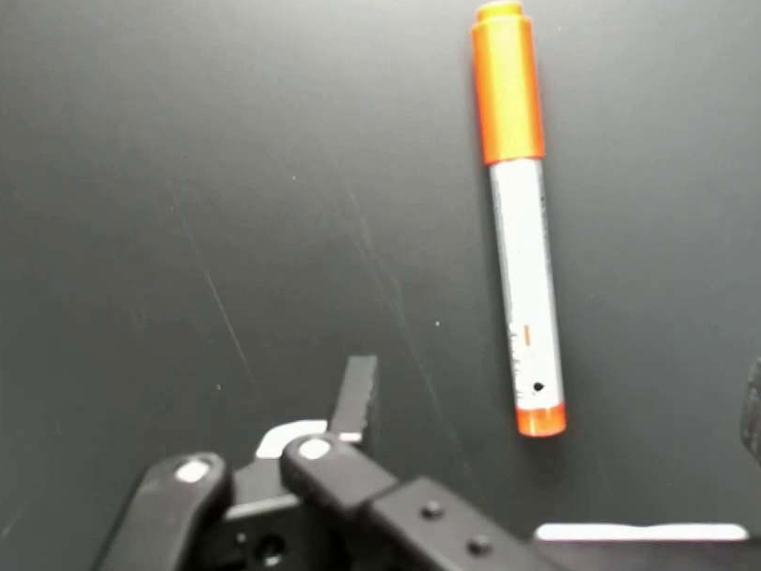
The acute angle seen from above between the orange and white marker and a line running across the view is 83°.
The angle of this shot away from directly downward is 9°.
